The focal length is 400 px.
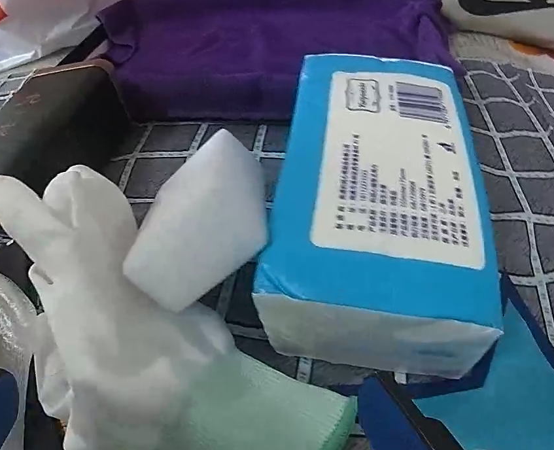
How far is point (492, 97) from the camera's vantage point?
28.0cm

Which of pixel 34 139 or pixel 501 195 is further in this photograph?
pixel 501 195

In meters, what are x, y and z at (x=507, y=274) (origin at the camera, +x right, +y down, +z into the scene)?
(0.124, 0.022, 0.187)

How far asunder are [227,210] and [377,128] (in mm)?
83

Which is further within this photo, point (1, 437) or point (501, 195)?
point (501, 195)

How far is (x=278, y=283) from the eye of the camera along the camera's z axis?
5.17 inches

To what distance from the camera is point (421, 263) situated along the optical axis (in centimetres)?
13.0

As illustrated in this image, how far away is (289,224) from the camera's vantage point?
14.4 centimetres

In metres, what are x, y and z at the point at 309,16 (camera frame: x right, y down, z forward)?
(0.042, -0.210, 0.372)

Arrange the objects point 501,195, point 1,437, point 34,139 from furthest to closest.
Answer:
1. point 501,195
2. point 34,139
3. point 1,437

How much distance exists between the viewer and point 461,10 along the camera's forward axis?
0.35 m

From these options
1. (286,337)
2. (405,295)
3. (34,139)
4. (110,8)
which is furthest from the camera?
(110,8)

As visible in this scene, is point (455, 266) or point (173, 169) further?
point (173, 169)

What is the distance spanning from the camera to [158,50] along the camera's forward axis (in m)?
0.36

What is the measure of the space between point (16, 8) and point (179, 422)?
45.4cm

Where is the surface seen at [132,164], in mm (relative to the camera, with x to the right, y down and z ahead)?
(-97, -42, 259)

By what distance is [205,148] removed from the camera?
179 millimetres

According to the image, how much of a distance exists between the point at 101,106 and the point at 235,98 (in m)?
0.09

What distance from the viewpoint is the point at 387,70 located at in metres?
0.20

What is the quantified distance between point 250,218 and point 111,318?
5.8 centimetres

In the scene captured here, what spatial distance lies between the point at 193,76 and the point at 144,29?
0.21m

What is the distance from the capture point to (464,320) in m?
0.12

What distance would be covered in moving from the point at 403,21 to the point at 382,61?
0.17m
